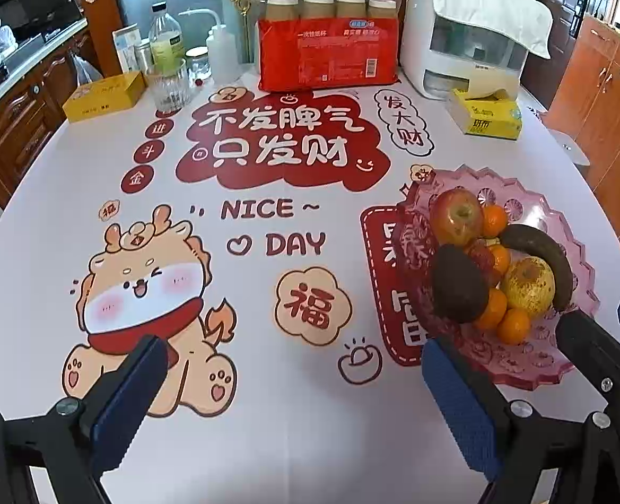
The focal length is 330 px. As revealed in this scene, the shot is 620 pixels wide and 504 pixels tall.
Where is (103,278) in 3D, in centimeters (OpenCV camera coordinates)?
(-25.3, 3.4, 34.2)

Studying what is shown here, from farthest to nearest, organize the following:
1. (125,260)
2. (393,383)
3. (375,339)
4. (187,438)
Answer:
(125,260) > (375,339) > (393,383) > (187,438)

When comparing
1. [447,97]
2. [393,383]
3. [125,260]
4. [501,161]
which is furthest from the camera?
[447,97]

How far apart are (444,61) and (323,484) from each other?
2.196ft

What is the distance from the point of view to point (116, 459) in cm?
6.4

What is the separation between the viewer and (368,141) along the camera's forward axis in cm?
49.6

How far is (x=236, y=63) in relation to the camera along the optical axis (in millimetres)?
593

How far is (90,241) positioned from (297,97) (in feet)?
1.443

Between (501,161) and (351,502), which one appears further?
(501,161)

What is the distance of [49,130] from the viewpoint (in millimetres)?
1192

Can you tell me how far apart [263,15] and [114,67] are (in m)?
0.427

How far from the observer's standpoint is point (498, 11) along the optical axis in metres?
0.398

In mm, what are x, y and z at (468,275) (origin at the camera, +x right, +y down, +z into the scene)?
(151, 23, 285)

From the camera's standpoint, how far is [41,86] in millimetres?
1052

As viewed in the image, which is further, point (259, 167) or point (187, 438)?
point (259, 167)

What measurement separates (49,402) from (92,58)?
2.095 metres

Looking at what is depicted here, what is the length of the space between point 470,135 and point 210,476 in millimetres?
645

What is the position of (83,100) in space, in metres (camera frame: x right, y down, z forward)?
(-0.487, -0.331, 0.523)

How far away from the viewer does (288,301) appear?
0.339m

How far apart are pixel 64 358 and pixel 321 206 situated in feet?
1.217

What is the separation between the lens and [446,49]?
49.1 cm

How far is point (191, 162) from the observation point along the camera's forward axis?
0.459 metres

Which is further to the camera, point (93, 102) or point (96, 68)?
point (96, 68)
